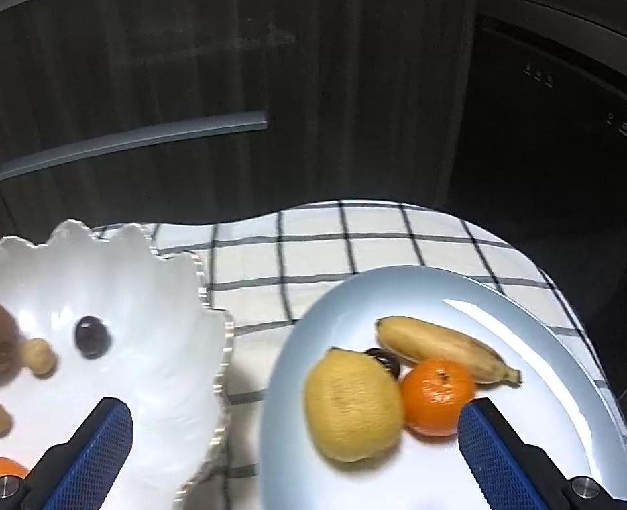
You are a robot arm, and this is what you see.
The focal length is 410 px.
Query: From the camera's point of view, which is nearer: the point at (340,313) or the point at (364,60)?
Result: The point at (340,313)
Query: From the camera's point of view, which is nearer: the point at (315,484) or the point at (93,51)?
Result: The point at (315,484)
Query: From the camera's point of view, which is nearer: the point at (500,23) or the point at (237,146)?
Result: The point at (500,23)
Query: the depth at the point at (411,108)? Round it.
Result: Around 0.81 metres
